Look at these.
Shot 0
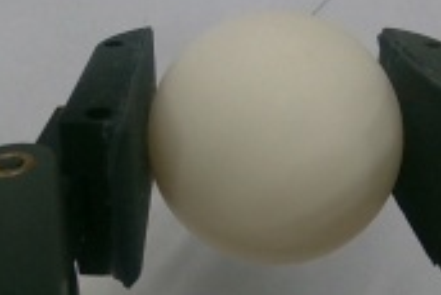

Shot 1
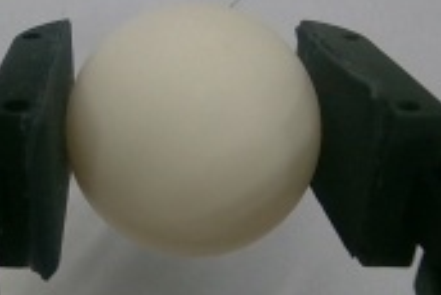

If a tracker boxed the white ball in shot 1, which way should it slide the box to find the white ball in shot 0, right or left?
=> Right.
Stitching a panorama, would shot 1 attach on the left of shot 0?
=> No.
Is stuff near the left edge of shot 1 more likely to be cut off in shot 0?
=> No.
